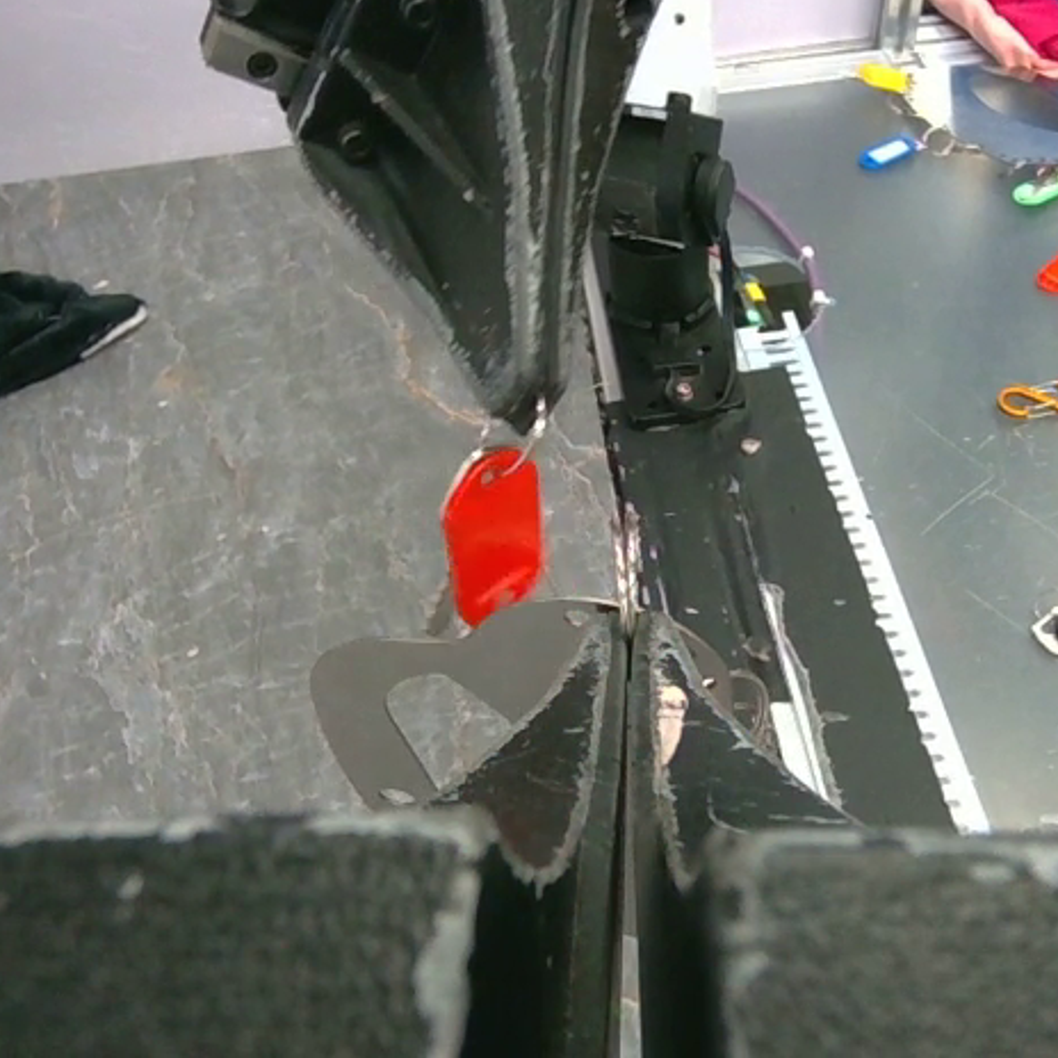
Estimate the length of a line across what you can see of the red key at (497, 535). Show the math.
True span: about 1.9 cm
Endpoints: (446, 539), (544, 532)
Apparent span = sqrt((544 - 446)^2 + (539 - 532)^2) = 98 px
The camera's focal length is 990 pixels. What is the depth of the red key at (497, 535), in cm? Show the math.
Depth = focal length * true span / apparent span = 990 * 1.9 / 98 = 19.2 cm
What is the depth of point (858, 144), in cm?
74.2
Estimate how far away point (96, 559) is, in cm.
53.4
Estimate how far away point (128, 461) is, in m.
0.576
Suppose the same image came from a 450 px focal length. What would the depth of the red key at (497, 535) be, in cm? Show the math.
Depth = focal length * true span / apparent span = 450 * 1.9 / 98 = 8.7 cm
